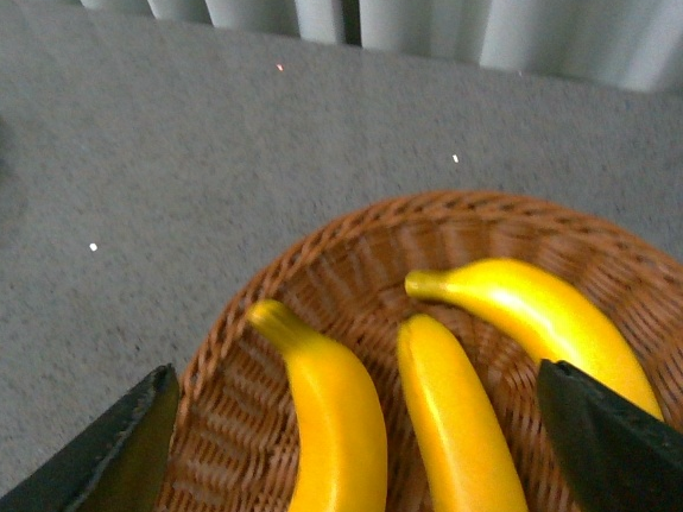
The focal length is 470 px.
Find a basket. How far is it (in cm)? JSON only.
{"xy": [233, 465], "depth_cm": 24.0}
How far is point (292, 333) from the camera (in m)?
0.230
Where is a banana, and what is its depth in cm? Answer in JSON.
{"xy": [473, 476], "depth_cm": 19.0}
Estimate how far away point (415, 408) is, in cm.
21.3
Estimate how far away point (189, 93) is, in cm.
45.6
